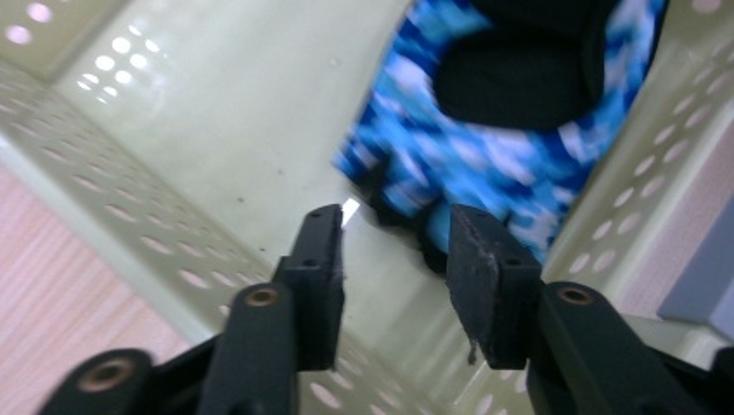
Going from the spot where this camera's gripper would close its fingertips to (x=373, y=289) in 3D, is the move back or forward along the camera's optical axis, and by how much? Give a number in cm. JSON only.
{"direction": "forward", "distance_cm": 5.0}

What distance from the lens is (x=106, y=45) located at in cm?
20.7

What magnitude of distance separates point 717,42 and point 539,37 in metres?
0.093

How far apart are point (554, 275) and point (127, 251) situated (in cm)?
15.6

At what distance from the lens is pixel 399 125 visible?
151mm

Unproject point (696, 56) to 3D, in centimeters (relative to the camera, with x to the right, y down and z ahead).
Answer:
(14.9, -6.9, 16.9)

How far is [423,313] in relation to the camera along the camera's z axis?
160 mm

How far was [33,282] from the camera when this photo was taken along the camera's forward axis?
0.600 ft

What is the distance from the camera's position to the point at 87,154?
143 millimetres

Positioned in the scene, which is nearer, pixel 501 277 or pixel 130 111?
pixel 501 277

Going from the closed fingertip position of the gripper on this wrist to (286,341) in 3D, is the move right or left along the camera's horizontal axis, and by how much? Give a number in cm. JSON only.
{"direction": "left", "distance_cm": 2.2}

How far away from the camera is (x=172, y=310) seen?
0.093m

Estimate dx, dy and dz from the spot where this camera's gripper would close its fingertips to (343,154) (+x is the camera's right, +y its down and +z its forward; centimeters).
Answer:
(-2.0, -3.0, 4.7)

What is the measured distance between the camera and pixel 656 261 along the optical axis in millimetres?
153

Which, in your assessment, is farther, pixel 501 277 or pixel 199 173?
pixel 199 173

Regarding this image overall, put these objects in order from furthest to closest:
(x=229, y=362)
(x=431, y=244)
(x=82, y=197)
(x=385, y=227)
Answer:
(x=385, y=227) > (x=431, y=244) > (x=82, y=197) > (x=229, y=362)

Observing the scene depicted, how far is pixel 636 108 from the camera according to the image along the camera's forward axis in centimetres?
17.0

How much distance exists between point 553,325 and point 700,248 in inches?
2.19

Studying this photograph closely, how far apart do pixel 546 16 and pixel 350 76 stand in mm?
89

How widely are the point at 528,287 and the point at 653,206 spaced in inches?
4.95

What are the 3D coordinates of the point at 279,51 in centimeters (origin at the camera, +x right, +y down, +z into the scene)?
(-4.6, -8.2, 19.5)

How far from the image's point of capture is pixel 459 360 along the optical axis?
15.4 centimetres

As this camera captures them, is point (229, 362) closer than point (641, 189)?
Yes

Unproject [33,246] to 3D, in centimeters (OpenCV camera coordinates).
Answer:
(-16.7, 1.9, 18.7)

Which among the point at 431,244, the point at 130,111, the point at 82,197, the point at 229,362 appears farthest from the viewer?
the point at 130,111

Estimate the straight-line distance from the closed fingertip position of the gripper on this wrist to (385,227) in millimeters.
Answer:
56

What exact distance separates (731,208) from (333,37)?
6.77 inches
